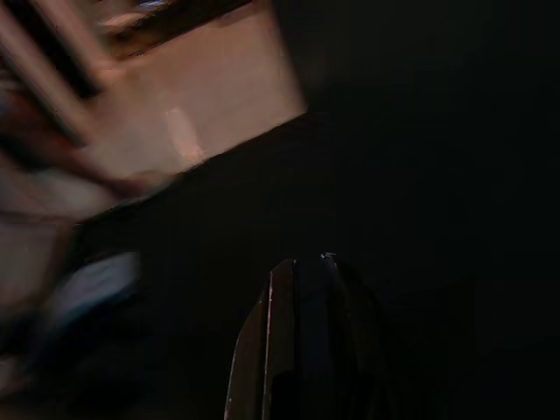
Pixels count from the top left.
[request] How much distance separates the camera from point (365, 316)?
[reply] 8 centimeters
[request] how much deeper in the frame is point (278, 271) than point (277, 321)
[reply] 2 centimeters
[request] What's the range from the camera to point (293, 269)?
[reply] 10 centimeters
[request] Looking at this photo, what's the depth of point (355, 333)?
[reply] 8 centimeters
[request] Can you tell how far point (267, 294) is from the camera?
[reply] 9 centimeters
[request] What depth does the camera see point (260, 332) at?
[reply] 8 centimeters
